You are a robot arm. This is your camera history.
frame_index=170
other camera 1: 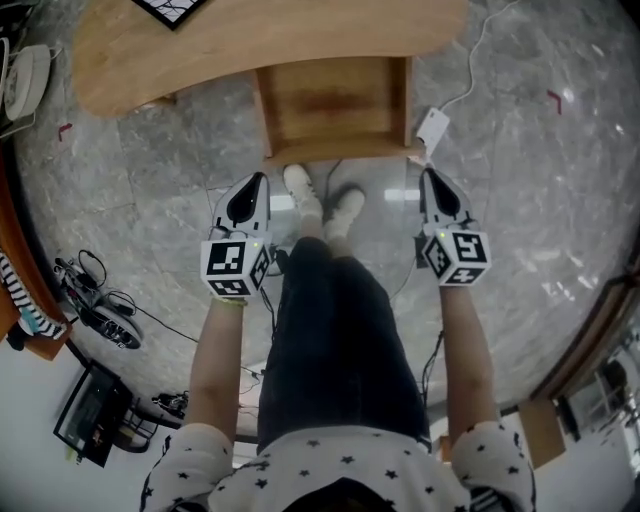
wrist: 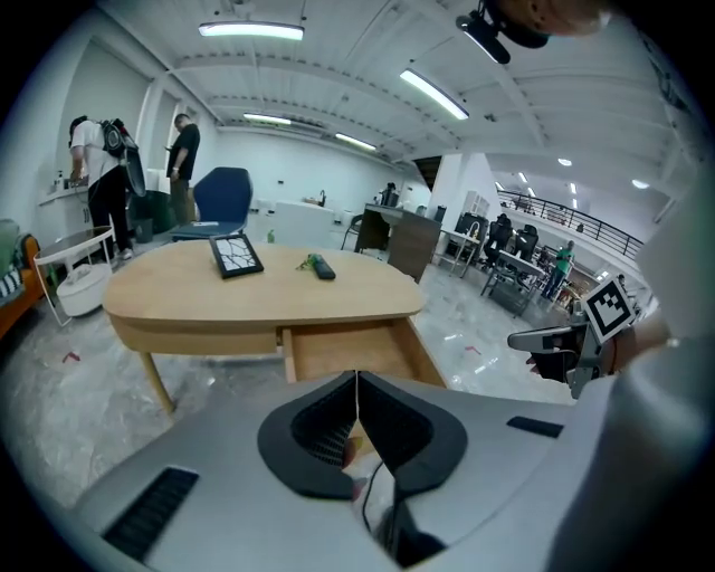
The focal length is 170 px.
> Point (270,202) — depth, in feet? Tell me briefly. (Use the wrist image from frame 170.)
Point (270,202) sits about 14.6 feet away.
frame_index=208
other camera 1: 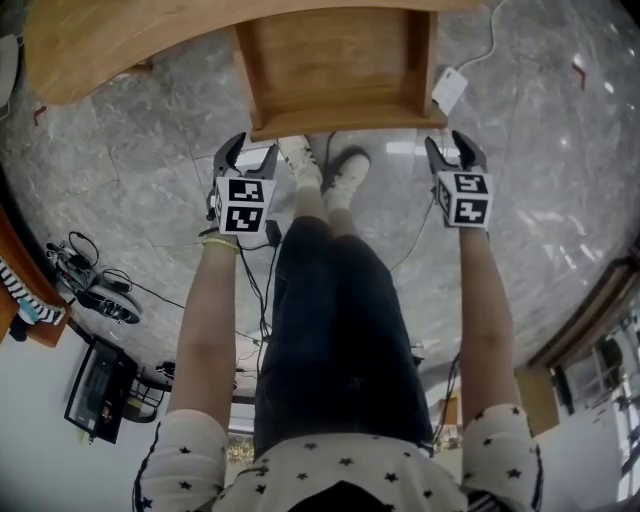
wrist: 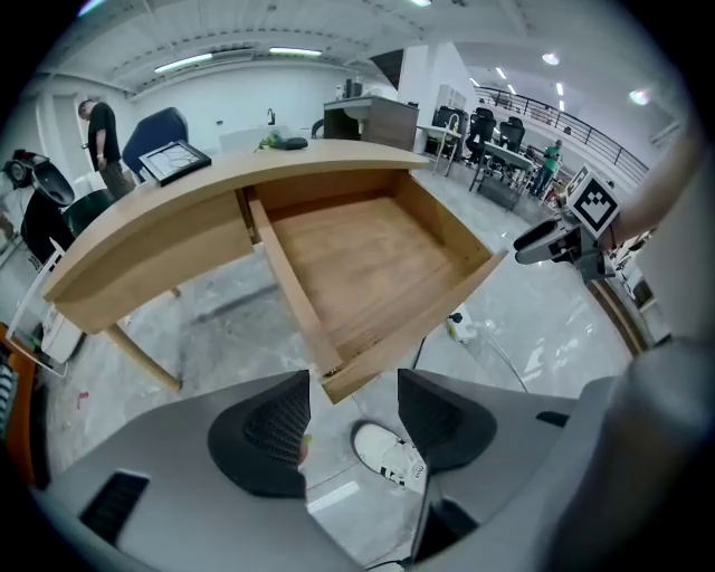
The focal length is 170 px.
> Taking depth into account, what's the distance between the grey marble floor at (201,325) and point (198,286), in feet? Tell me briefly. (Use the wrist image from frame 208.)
The distance is about 0.7 feet.
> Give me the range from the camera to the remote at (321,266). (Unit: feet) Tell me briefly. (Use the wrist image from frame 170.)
Around 1.6 feet.
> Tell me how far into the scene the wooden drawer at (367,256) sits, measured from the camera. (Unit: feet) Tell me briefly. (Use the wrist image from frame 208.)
0.9 feet.
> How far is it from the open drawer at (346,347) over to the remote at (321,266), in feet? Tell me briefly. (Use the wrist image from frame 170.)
approx 0.8 feet
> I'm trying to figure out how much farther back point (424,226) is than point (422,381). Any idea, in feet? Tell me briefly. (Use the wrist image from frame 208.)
Around 0.9 feet deeper.
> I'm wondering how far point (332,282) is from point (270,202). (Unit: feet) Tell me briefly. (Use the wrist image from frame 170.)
About 17.6 feet.
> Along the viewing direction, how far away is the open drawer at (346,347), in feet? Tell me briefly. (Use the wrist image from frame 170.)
1.3 feet or so.
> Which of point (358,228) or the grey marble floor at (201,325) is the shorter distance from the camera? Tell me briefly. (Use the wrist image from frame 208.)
Point (358,228) is in front.
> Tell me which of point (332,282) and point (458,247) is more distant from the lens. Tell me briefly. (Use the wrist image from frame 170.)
point (458,247)
